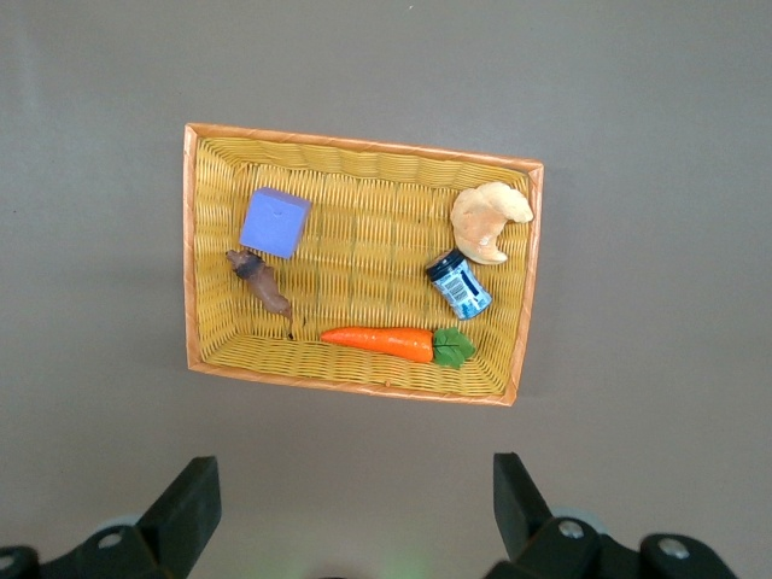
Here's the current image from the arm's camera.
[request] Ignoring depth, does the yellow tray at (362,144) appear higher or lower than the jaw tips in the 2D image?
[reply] higher
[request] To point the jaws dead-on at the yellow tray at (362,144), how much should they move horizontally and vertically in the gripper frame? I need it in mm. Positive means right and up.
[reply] (-14, 176)
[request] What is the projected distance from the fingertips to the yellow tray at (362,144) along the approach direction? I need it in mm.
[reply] 354
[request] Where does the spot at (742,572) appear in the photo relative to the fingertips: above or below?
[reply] below
